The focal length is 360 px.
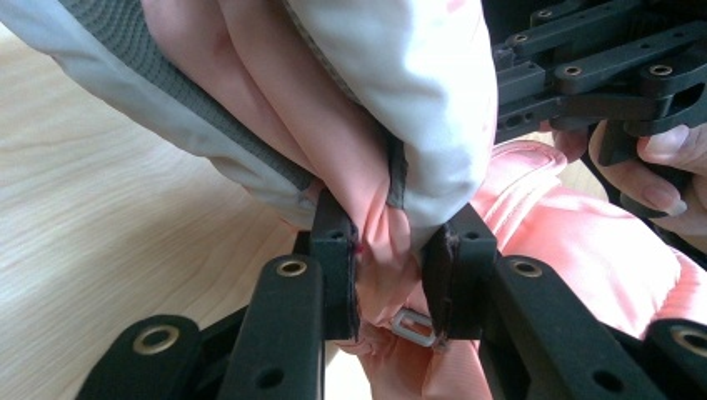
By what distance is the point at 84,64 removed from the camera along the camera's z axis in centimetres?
6.8

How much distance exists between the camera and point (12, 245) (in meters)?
0.151

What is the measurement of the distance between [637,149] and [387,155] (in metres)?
0.139

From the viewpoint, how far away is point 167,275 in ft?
0.575

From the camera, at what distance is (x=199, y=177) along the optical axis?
7.90 inches

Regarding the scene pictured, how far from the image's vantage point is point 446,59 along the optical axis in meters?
0.061

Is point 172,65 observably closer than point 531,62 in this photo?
Yes

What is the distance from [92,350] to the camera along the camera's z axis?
15.1 centimetres

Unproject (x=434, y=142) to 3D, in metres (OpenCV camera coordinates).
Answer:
(0.015, -0.011, 0.069)

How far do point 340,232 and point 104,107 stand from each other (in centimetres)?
17.9

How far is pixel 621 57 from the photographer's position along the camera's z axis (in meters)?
0.126

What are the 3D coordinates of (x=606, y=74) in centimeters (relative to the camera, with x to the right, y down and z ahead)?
(8.8, -4.4, 12.6)

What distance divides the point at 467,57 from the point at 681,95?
11.6 cm

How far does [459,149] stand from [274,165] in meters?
0.044

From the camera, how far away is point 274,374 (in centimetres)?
5.0

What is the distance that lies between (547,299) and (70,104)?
22.5cm

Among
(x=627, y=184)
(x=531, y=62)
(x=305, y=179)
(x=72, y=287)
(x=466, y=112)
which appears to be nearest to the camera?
(x=466, y=112)

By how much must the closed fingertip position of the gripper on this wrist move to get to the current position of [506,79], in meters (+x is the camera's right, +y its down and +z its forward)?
(0.046, -0.052, 0.019)

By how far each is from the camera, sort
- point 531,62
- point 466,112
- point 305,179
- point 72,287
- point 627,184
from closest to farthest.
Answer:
point 466,112 < point 305,179 < point 531,62 < point 72,287 < point 627,184

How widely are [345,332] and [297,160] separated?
0.137ft

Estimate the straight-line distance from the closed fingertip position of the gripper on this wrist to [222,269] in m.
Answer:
0.112

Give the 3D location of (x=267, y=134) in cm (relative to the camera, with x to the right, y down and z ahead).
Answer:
(-2.0, -1.5, 8.2)

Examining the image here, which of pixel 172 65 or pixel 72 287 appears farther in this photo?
pixel 72 287

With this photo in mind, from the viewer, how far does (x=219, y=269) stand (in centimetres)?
18.8

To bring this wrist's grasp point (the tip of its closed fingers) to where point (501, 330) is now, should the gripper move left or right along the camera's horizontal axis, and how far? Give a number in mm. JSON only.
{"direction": "right", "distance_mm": 20}

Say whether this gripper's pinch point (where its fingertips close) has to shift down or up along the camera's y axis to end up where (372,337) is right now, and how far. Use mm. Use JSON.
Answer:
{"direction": "down", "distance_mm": 36}

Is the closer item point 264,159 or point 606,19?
point 264,159
